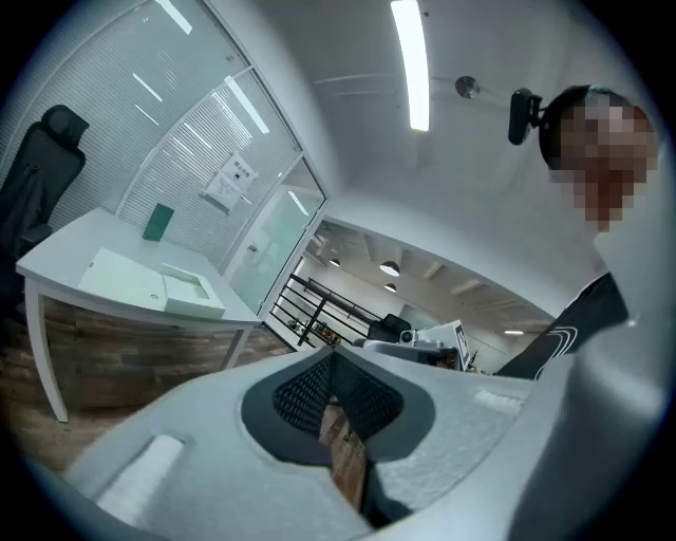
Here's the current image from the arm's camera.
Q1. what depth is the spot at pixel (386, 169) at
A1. 2745 mm

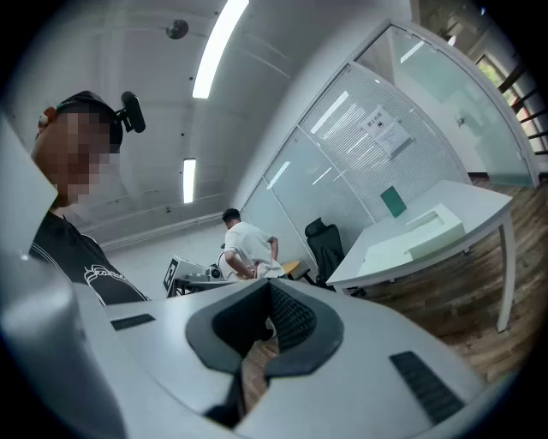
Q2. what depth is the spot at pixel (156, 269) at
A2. 2725 mm

